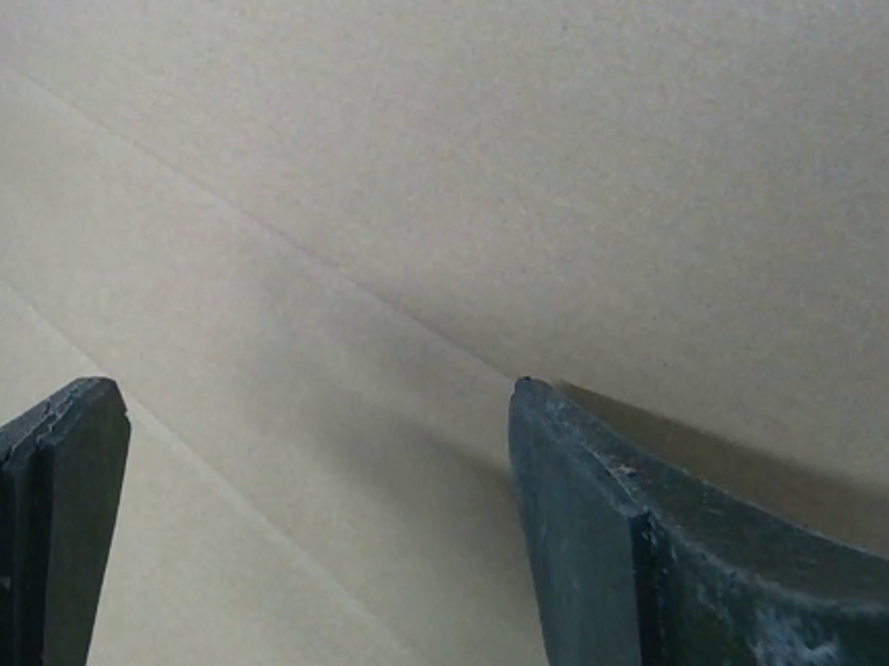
the cardboard at (x=623, y=92) z distance from camera - 13.8 cm.
the cardboard at (x=623, y=92) L/R - Right.
